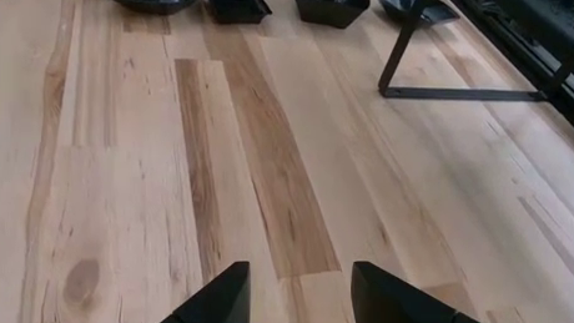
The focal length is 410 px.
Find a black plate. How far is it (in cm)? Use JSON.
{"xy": [237, 5], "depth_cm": 43.0}
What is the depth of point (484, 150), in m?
0.37
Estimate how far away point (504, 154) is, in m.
0.38
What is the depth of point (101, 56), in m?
0.35
